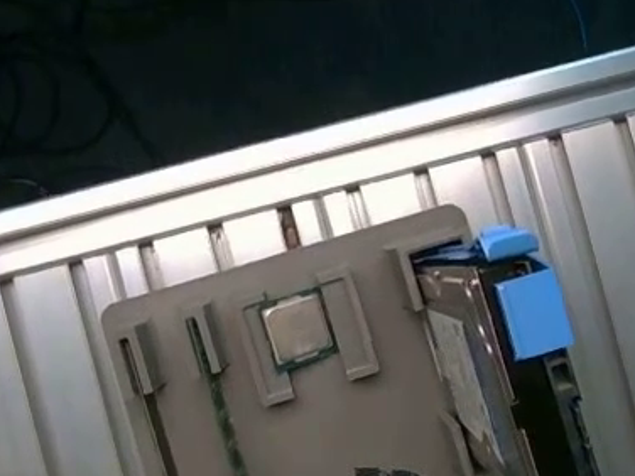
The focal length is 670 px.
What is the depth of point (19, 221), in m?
0.368
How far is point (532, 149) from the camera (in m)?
0.381
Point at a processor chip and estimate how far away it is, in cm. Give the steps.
Position in the image: (296, 321)
Edges: (287, 297), (308, 362)
Span in pixels = sqrt((308 - 287)^2 + (362 - 297)^2) = 68 px
Actual span ≈ 3.7 cm
Depth = focal length * actual span / span in pixels = 670 * 3.7 / 68 = 36.5 cm
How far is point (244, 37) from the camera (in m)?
1.198
